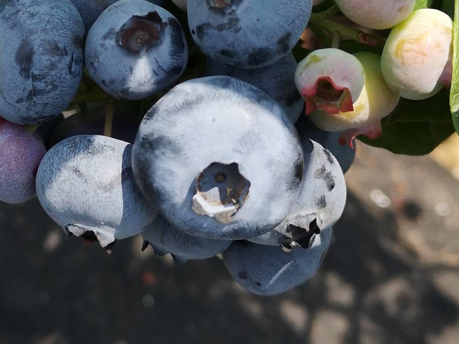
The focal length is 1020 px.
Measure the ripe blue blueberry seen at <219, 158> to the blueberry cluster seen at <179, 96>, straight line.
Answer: 0.9 cm
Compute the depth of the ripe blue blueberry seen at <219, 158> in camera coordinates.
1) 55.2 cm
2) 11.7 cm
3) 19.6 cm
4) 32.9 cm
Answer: 2
